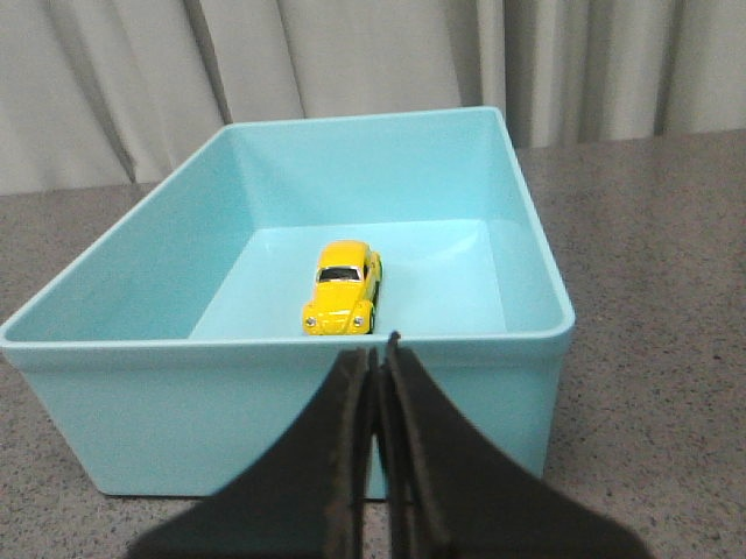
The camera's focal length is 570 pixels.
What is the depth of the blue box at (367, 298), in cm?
24.0
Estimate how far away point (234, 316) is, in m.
0.42
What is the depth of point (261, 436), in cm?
25.0
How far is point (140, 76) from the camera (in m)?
0.66
